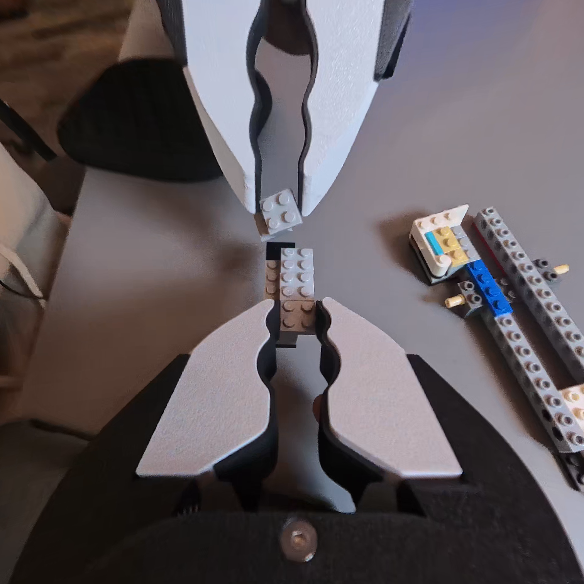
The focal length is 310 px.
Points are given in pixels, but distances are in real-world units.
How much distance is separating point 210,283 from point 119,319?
2.51 inches

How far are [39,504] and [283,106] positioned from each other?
1.033 ft

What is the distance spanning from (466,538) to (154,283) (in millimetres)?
212

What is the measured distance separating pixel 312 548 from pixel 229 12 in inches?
6.01

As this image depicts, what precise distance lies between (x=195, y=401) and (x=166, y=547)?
0.034 m

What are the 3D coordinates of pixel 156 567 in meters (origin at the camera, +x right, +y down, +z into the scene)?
(-0.020, 0.042, 0.043)

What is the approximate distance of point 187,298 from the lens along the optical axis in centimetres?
20.5

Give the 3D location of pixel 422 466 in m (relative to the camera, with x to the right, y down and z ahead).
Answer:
(0.027, 0.037, 0.060)

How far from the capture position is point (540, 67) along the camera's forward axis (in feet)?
0.823

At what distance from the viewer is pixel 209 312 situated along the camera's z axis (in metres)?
0.197

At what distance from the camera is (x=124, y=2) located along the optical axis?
220.4cm

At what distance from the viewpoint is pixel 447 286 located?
0.586 ft

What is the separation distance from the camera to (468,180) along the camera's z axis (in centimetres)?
21.2

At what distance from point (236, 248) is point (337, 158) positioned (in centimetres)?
10.5

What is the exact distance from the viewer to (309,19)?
11.6 centimetres

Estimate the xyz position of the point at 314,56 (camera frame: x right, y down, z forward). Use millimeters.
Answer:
(8, -83, 122)

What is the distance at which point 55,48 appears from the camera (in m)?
2.059

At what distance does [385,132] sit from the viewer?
246mm
